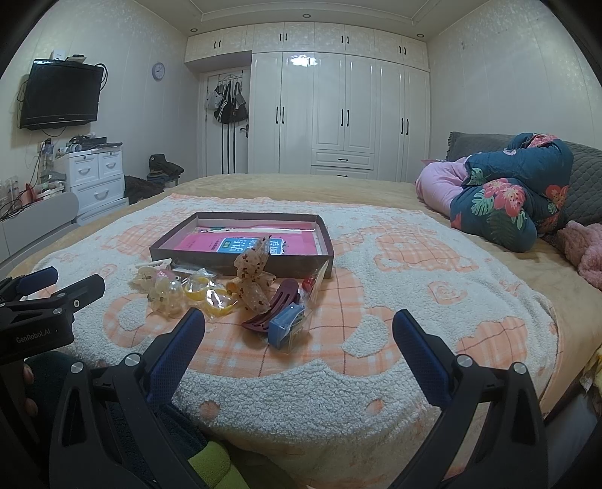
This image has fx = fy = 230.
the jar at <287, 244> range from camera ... no jar in view
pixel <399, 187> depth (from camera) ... 1559 mm
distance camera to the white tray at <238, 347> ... can't see any white tray
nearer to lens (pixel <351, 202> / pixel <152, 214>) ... pixel <152, 214>
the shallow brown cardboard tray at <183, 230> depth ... 461 mm
